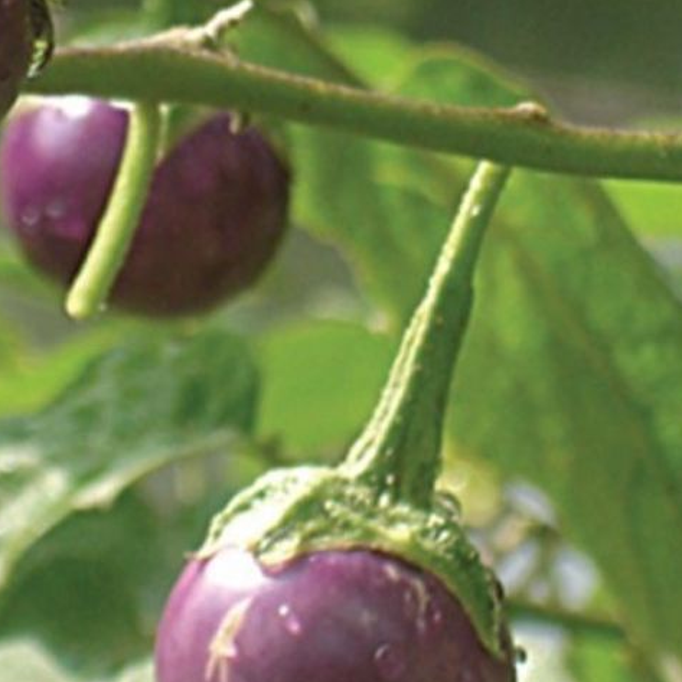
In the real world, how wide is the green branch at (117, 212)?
approx. 0.4 cm

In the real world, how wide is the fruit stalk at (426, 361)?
approx. 0.7 cm

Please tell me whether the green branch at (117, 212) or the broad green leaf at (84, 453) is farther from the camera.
the broad green leaf

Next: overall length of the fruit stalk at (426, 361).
approx. 4.3 cm

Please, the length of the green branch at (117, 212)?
approx. 2.8 cm

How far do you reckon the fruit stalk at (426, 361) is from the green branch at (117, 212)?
approx. 4.4 cm

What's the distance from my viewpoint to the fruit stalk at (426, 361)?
approx. 50.6 cm

